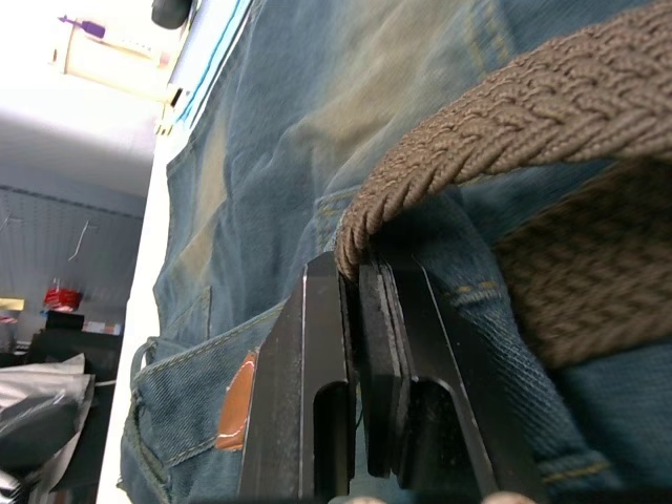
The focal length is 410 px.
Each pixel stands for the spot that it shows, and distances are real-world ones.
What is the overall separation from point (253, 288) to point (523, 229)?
0.134 meters

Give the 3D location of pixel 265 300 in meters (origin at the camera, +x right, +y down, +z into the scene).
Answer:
(-0.030, 0.024, 0.184)

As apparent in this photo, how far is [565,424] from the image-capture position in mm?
67

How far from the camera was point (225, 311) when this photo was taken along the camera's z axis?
0.693 feet

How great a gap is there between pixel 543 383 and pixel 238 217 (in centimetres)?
18.0

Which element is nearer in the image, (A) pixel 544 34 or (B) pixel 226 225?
(A) pixel 544 34

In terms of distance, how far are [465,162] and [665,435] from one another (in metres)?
0.056

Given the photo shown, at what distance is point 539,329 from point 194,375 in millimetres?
144

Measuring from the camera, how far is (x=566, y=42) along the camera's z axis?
6.2 centimetres

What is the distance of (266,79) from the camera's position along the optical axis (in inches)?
10.14

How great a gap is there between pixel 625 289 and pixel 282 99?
8.06 inches

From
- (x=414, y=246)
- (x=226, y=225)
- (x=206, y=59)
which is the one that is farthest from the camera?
(x=206, y=59)

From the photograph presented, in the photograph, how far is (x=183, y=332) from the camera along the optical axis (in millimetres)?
287

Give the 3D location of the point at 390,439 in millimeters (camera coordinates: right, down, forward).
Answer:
(9, 30, 64)

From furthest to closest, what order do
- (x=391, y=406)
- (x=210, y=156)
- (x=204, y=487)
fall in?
(x=210, y=156) > (x=204, y=487) > (x=391, y=406)

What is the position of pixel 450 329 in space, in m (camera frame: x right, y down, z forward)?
(0.019, 0.013, 0.066)

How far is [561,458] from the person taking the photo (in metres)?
0.069

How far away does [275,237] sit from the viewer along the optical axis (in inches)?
7.59

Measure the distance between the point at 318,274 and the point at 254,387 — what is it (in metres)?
0.024

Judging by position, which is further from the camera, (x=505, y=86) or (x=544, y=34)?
(x=544, y=34)

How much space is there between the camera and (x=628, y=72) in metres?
0.054

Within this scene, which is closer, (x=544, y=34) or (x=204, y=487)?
(x=544, y=34)

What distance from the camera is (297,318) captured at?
0.069 m
